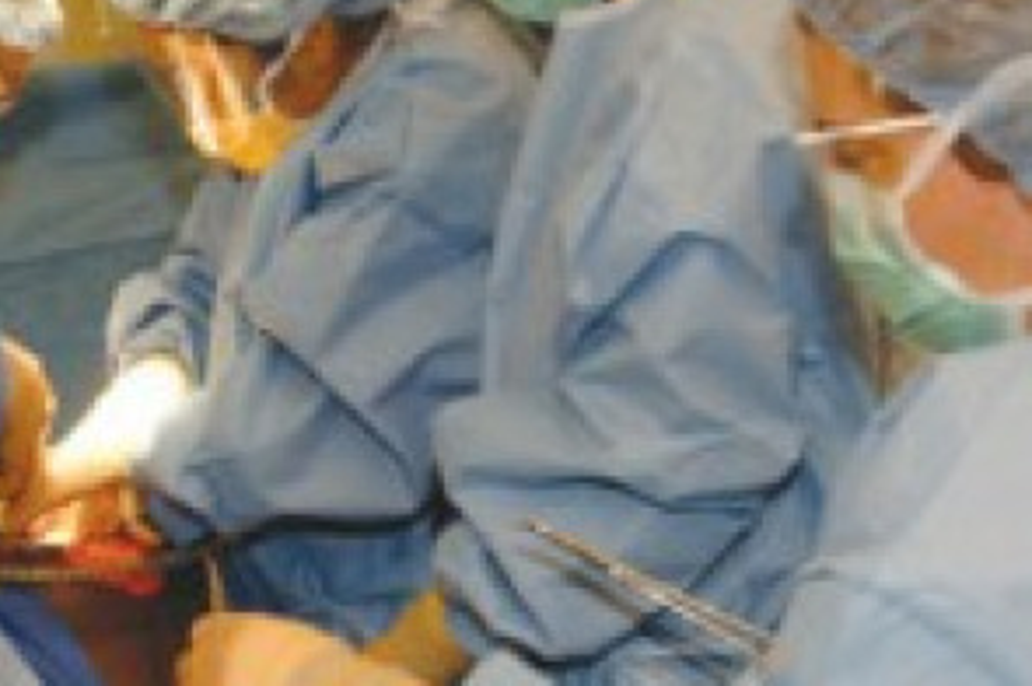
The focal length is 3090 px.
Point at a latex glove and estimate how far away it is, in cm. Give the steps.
Position in the image: (106, 439)
Opposite edges: (8, 526), (180, 365)
Span in pixels = sqrt((180 - 8)^2 + (526 - 365)^2) = 236 px
True span ≈ 18.2 cm
Distance from the camera = focal length * true span / span in pixels = 3090 * 18.2 / 236 = 238.3 cm
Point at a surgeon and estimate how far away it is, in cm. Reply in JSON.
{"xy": [306, 218], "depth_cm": 216.8}
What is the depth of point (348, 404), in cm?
208.7
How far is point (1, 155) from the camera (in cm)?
277.1
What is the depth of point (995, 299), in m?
1.629
